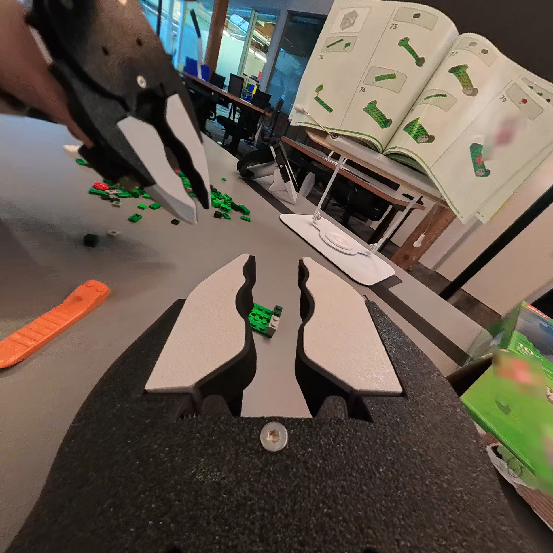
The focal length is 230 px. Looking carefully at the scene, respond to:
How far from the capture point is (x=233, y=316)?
0.280 feet

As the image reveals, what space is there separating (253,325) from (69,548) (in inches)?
6.94

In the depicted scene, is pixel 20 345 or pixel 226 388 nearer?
pixel 226 388

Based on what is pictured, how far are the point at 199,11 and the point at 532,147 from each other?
6820mm

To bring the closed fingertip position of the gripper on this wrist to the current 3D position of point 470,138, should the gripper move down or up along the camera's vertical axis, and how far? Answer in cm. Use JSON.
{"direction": "up", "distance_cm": 17.8}

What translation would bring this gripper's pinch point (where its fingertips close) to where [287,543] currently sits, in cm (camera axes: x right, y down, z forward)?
(0.2, 5.2, -10.6)

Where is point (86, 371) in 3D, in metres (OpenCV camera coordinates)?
(-0.113, 0.057, 0.139)

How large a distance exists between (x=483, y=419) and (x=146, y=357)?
0.24m

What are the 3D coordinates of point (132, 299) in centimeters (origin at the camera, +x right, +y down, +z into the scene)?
(-11.8, 1.9, 19.0)

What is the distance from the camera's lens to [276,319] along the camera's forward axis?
218 millimetres

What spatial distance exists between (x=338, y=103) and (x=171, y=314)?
0.41 metres

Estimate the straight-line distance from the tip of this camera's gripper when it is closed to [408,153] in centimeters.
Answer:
28.9

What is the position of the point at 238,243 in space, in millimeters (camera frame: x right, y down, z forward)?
(-54, -46, 326)

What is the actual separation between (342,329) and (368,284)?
1.055 feet

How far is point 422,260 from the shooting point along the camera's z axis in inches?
132.24

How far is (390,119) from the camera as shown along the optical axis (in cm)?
33.0

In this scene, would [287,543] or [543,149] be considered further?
[543,149]

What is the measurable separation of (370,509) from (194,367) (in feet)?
0.17

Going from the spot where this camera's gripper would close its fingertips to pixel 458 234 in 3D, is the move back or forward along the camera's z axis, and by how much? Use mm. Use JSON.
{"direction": "forward", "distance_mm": 2911}

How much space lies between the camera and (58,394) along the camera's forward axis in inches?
4.95

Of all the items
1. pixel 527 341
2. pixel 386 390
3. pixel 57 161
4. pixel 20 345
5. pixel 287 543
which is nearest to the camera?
pixel 287 543

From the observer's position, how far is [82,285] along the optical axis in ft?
0.60

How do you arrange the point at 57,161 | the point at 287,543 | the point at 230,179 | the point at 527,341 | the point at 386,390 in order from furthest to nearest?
the point at 230,179 → the point at 57,161 → the point at 527,341 → the point at 386,390 → the point at 287,543

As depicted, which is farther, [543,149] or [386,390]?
[543,149]

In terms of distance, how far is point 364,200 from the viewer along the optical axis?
1655 millimetres

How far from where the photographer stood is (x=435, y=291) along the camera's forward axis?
2.67 m

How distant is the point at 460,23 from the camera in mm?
317
